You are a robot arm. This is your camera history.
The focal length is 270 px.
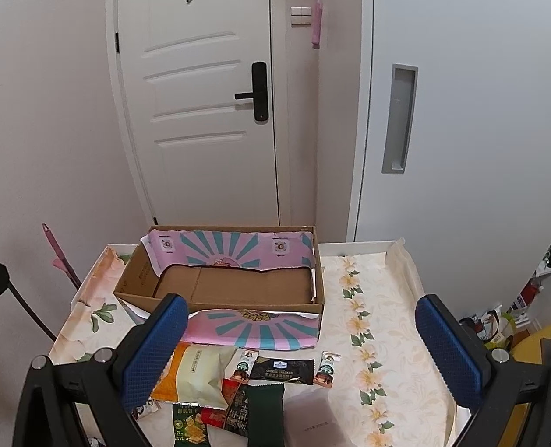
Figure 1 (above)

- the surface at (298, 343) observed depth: 0.364 meters
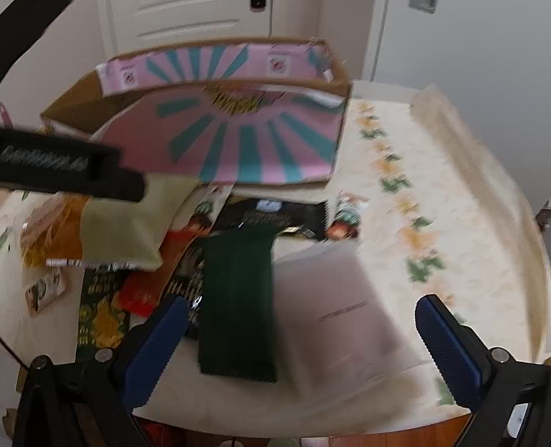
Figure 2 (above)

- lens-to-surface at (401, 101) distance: 0.356 meters
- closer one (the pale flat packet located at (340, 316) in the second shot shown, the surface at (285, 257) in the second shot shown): the pale flat packet located at (340, 316) in the second shot shown
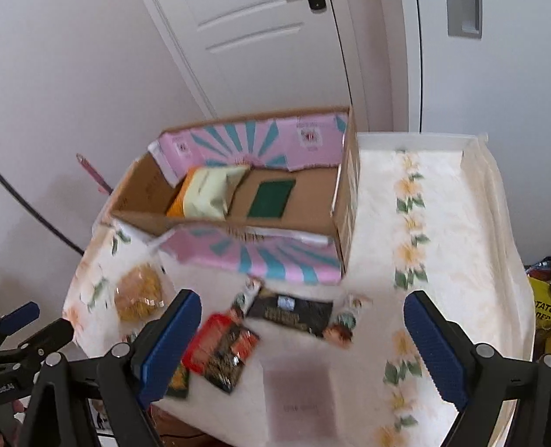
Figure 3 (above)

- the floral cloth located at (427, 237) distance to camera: 0.268 meters
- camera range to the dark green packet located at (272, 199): 0.365 meters
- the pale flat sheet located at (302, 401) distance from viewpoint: 0.190 meters
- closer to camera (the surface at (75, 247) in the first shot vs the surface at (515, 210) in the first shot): the surface at (515, 210) in the first shot
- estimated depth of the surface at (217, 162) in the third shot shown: 0.425 meters
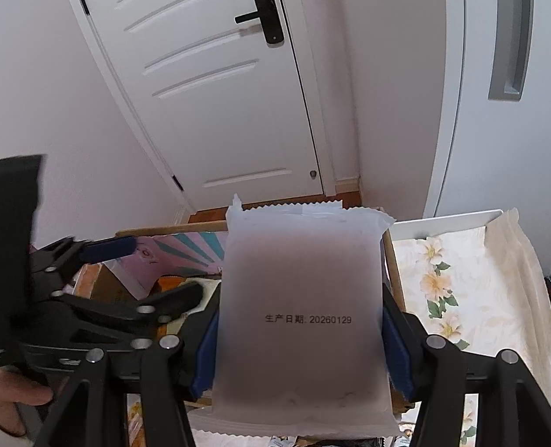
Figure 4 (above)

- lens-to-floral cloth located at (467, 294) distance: 0.236 meters
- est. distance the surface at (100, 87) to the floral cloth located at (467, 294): 1.334 meters
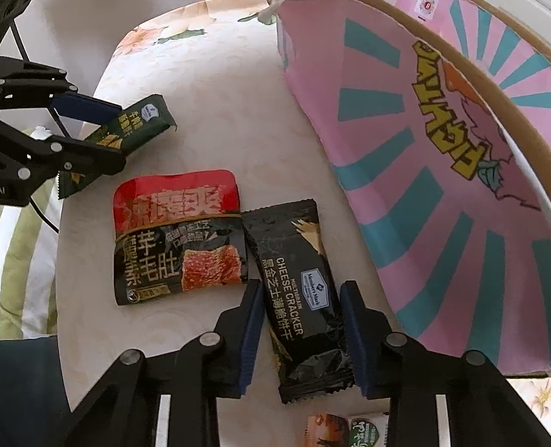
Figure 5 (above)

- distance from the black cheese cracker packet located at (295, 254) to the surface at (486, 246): 0.081 meters
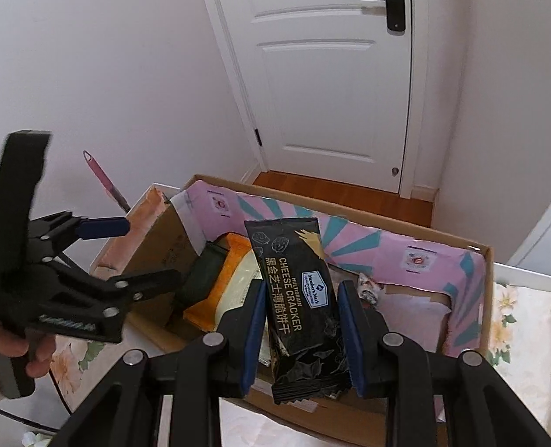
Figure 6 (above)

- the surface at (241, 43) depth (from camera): 0.955 meters
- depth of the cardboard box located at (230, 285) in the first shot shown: 0.482 meters
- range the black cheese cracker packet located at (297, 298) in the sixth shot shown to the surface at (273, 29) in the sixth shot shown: 1.081 meters
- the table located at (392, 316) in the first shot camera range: 0.401 meters
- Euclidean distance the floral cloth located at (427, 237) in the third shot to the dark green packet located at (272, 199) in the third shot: 0.206 meters
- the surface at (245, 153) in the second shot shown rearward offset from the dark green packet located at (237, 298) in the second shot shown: 0.076 meters
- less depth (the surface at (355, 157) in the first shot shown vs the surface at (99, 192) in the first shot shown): the surface at (355, 157) in the first shot shown
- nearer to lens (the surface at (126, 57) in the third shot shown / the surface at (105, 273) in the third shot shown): the surface at (105, 273) in the third shot shown
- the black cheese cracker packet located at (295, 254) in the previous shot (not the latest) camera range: 0.122 meters
